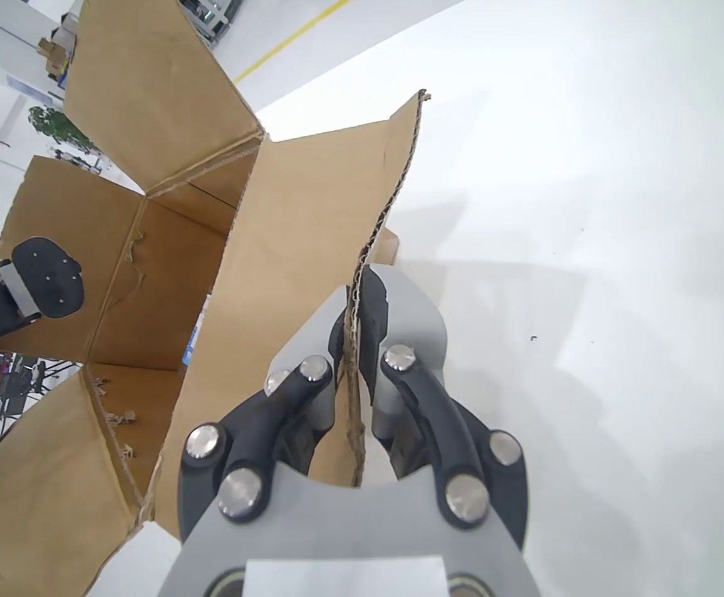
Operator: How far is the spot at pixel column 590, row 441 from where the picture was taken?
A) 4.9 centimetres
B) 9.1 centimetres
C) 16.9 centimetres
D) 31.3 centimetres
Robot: C
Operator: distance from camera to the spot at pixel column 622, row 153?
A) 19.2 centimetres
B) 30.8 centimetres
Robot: A
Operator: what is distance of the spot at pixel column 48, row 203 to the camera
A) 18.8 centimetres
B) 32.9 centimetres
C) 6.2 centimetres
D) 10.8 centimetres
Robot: B
